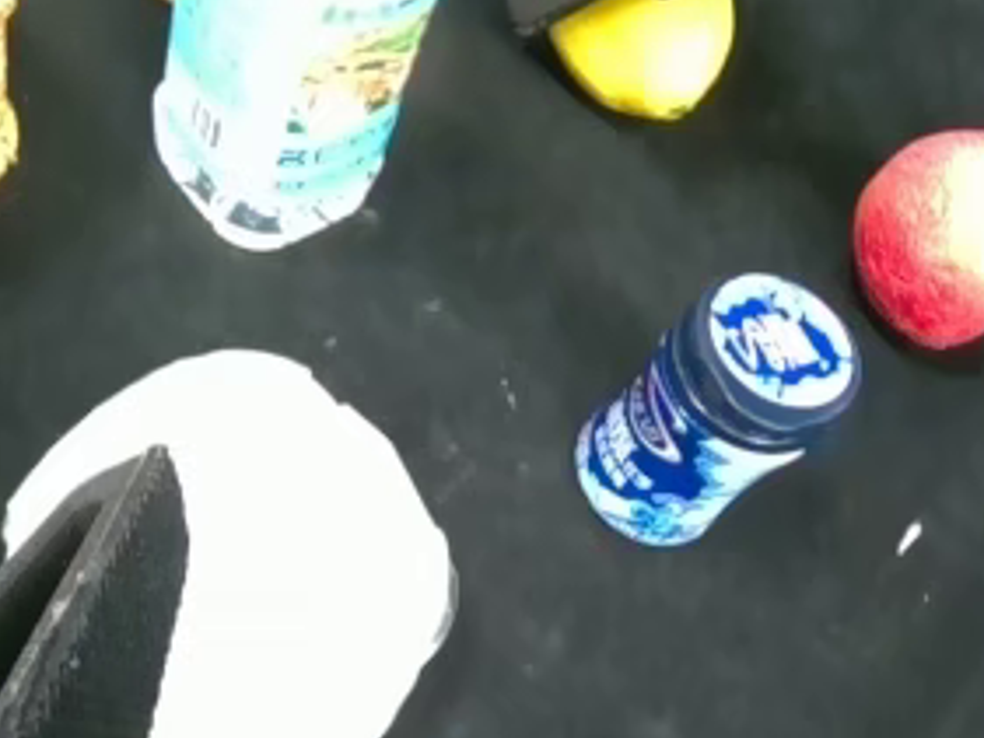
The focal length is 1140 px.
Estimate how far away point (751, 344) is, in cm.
28.1
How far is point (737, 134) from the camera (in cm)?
43.4
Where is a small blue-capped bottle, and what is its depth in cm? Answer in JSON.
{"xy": [747, 386], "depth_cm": 27.6}
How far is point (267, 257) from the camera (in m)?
0.333
